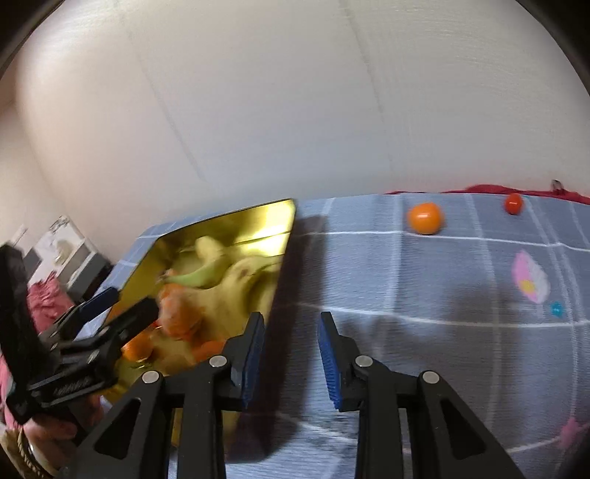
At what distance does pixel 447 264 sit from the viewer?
0.184m

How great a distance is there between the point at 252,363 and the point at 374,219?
0.784ft

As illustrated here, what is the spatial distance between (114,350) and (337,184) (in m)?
0.368

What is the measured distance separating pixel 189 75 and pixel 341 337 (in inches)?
17.90

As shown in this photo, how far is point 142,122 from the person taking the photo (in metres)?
0.385

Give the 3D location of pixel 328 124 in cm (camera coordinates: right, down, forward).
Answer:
(5.6, -19.6, 29.1)

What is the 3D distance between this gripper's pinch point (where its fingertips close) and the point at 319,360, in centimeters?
6.8

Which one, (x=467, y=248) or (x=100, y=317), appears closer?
(x=467, y=248)

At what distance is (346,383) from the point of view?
0.069m

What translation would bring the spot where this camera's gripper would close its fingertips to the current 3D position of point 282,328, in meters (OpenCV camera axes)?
(-0.008, 0.031, 0.077)

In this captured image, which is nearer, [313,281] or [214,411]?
[214,411]

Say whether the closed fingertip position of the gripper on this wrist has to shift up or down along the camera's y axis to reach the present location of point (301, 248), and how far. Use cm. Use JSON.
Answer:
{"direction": "up", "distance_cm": 4.6}

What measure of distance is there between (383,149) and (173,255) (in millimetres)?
399

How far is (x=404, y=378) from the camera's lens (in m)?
0.068

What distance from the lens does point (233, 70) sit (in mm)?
260

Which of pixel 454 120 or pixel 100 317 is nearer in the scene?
pixel 454 120

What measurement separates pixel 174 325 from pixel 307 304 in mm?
138

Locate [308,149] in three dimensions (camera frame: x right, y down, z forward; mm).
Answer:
(30, -173, 333)

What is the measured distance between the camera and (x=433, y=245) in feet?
0.674

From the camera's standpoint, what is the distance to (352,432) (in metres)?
0.118

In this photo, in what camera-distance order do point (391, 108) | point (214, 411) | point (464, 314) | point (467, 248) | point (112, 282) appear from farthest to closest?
point (112, 282) > point (391, 108) > point (467, 248) > point (464, 314) > point (214, 411)

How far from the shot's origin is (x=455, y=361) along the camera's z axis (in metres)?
0.123

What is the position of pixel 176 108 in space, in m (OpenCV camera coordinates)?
(-0.229, -0.300, 0.341)

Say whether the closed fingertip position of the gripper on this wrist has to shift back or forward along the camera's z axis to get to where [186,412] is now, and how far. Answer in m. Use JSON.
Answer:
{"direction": "back", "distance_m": 0.080}

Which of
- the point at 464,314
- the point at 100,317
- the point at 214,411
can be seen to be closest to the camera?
the point at 214,411

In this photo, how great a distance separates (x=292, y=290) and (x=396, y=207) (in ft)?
0.558

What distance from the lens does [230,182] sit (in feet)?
1.472
